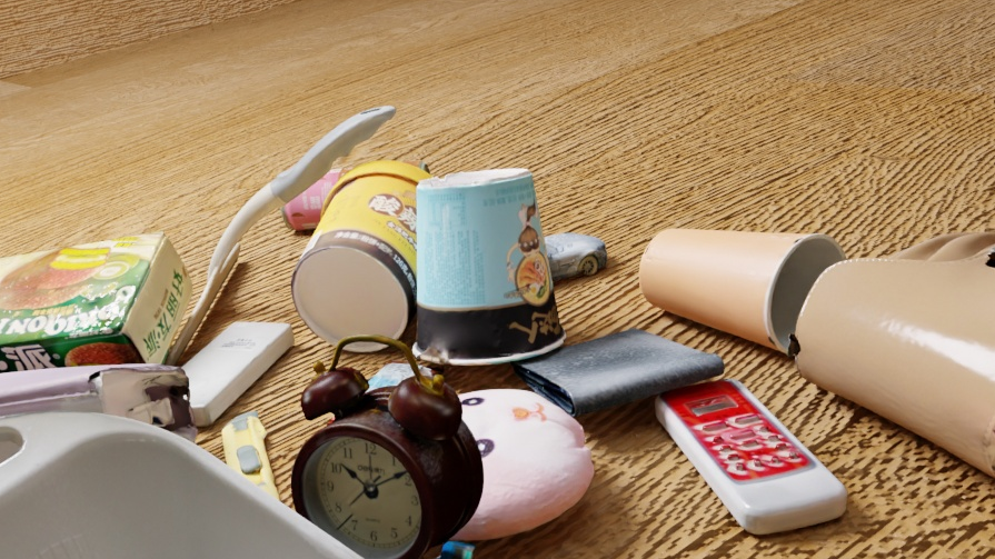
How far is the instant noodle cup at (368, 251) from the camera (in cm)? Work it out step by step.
Edges: (363, 163), (362, 335)
Real size ≈ 13.2 cm
Size in pixels = sqrt((363 - 362)^2 + (335 - 163)^2) = 172 px
Focal length ≈ 1020 px
Distance from the camera = focal length * real size / size in pixels = 1020 * 13.2 / 172 = 78.3 cm
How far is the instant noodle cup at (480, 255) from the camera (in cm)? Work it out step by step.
Edges: (489, 170), (489, 365)
Real size ≈ 13.5 cm
Size in pixels = 365 - 170 = 195 px
Distance from the camera = focal length * real size / size in pixels = 1020 * 13.5 / 195 = 70.6 cm
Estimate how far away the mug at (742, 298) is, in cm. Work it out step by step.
Edges: (649, 242), (806, 297)
Real size ≈ 11.3 cm
Size in pixels = sqrt((806 - 649)^2 + (297 - 242)^2) = 166 px
Distance from the camera = focal length * real size / size in pixels = 1020 * 11.3 / 166 = 69.4 cm
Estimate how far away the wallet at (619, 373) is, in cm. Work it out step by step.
Edges: (513, 365), (724, 369)
Real size ≈ 13.5 cm
Size in pixels = sqrt((724 - 513)^2 + (369 - 365)^2) = 211 px
Distance from the camera = focal length * real size / size in pixels = 1020 * 13.5 / 211 = 65.3 cm
